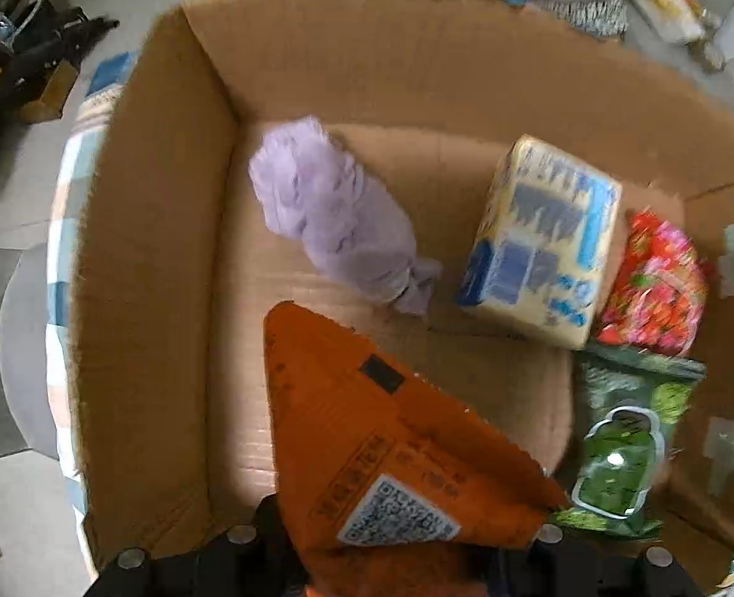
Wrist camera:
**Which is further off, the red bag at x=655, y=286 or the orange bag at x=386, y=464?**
red bag

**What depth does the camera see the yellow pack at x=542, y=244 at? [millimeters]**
167

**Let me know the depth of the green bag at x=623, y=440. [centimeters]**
15

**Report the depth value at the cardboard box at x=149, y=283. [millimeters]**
140

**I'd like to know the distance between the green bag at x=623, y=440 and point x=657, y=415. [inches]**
1

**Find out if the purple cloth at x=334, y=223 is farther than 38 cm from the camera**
No

